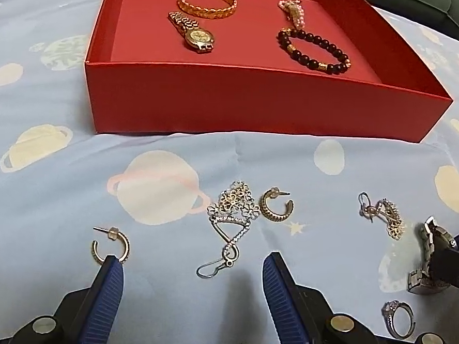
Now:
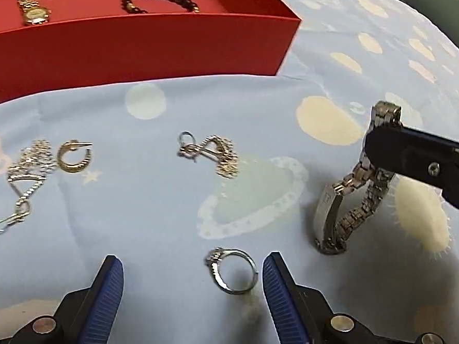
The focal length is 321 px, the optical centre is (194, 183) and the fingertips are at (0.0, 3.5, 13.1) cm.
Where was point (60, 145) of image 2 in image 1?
[263, 192]
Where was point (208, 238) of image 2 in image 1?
[385, 291]
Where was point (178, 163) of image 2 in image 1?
[360, 222]
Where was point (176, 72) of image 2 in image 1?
[347, 131]
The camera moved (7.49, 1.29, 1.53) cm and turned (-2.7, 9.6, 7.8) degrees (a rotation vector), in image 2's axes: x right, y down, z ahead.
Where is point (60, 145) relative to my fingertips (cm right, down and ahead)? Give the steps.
Match in image 1: (263, 192)
Lens distortion: large, but it has little effect on this depth
Without the rotation = (263, 192) rotated by (2.7, -9.6, -7.8) degrees = (208, 171)
Disparity in x = 208 - 60 = 148 px
Pixels from centre = 208 - 194 = 14 px
Depth = (focal length · move right - pixels from centre · move ahead) / disparity = (321 · 7.49 - 14 · 1.53) / 148 = (2404.29 - 21.42) / 148 = 2382.87 / 148 = 16.1 cm
Right of the camera ≈ -7.2 cm
Down from the camera ≈ -2.0 cm
From the fingertips = (right, down, depth) - fingertips = (-7.2, -2.0, 16.1) - (0.0, 3.5, 13.1) = (-7.2, -5.5, 3.0) cm
Between the fingers? no
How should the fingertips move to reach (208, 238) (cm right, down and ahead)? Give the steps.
Match in image 1: (385, 291)
Lens distortion: too large to triangulate
Depth ≈ 14.2 cm
Right of the camera = (x - centre x) · depth / focal length = (208 - 194) · 14.2 / 321 = 0.6 cm
Down from the camera = (y - centre y) · depth / focal length = (238 - 183) · 14.2 / 321 = 2.4 cm
From the fingertips = (right, down, depth) - fingertips = (0.6, 2.4, 14.2) - (0.0, 3.5, 13.1) = (0.6, -1.1, 1.1) cm
Between the fingers? maybe
